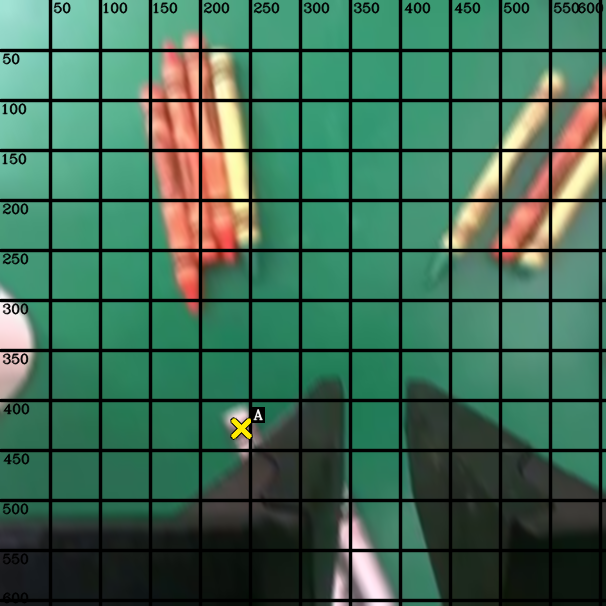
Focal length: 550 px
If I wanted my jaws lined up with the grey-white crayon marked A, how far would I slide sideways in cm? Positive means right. -4.2
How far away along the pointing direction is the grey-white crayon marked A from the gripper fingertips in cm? 8.1
